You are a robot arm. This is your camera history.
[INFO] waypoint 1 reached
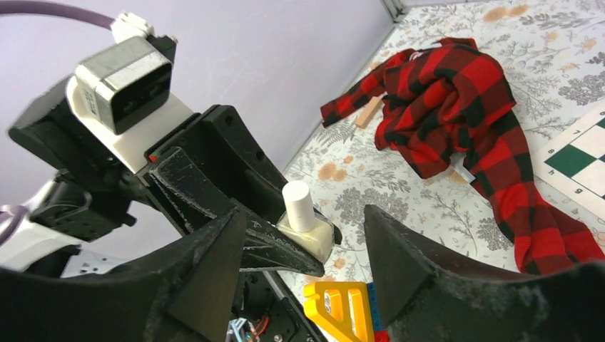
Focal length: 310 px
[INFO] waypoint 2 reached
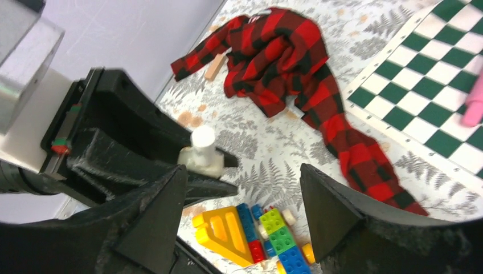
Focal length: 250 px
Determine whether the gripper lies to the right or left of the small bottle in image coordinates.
Right
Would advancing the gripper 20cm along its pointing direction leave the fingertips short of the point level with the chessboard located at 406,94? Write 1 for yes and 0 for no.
1
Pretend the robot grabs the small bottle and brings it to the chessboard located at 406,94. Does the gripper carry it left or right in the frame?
Right
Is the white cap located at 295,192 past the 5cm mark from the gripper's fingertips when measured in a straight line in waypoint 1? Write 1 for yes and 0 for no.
0
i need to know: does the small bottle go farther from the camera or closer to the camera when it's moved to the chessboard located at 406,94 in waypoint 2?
Farther
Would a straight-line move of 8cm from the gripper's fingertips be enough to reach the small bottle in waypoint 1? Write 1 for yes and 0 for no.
1
